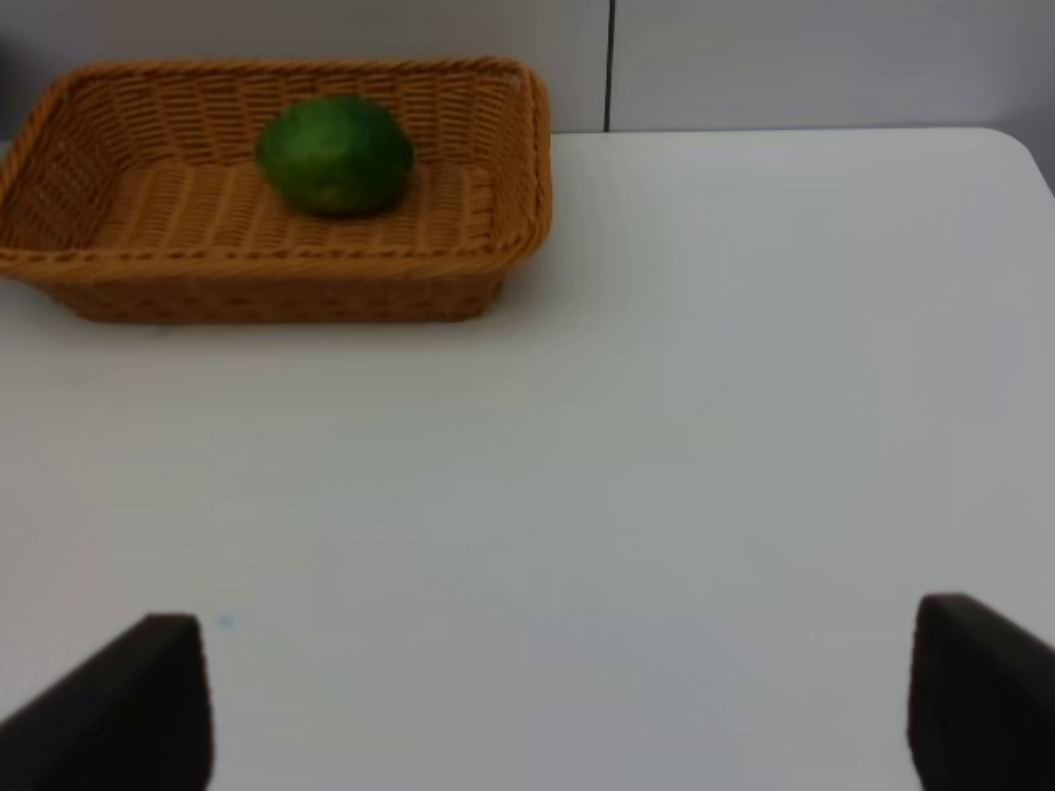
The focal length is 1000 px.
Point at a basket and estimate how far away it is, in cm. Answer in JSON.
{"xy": [282, 292], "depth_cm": 52.4}
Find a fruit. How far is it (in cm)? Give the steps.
Pixel: (333, 152)
Opposite edges: (256, 156), (414, 156)
Size in pixels = 414 - 256 = 158 px
Actual size ≈ 9.2 cm
Distance from the camera = focal length · actual size / size in pixels = 1000 · 9.2 / 158 = 58.2 cm
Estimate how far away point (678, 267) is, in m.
0.60
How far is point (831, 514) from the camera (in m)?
0.47
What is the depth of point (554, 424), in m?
0.51
